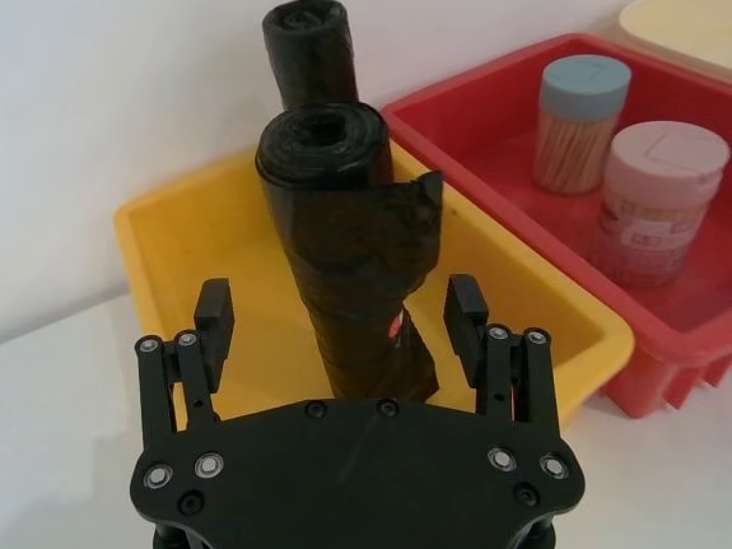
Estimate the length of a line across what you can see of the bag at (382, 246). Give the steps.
Actual size ≈ 5.5 cm
Edges: (294, 276), (439, 227)
Size in the image = sqrt((439 - 294)^2 + (276 - 227)^2) = 153 px
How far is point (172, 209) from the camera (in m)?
0.34
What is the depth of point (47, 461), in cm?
28.3
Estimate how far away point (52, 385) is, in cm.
32.3
